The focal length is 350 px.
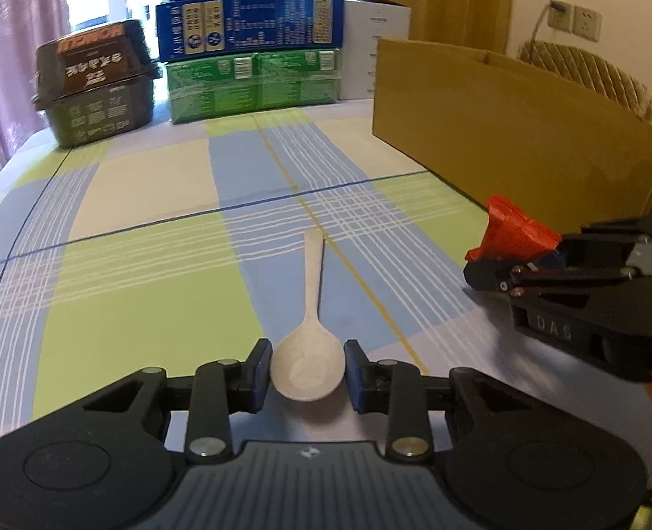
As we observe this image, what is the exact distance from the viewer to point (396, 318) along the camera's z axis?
0.661 feet

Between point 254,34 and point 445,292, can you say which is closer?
point 445,292

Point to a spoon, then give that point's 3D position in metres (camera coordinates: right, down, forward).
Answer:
(310, 357), at (-0.007, 0.042, 0.156)

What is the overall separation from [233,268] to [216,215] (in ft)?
0.229

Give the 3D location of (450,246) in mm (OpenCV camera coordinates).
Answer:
(97, -15, 259)

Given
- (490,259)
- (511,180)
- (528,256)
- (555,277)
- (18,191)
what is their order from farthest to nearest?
(18,191) → (511,180) → (490,259) → (528,256) → (555,277)

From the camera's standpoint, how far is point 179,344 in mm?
179

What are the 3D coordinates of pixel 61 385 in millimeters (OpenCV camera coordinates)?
(-149, 69, 146)

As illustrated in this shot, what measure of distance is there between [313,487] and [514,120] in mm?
286

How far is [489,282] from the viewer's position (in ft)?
0.625

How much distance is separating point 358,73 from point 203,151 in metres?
0.312

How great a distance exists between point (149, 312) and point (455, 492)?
198 millimetres

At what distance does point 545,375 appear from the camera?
168 mm

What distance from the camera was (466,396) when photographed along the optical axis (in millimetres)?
81

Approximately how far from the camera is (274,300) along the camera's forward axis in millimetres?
210

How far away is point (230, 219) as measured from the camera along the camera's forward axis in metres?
0.273

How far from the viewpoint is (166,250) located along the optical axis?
240 mm

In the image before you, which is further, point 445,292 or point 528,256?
point 445,292
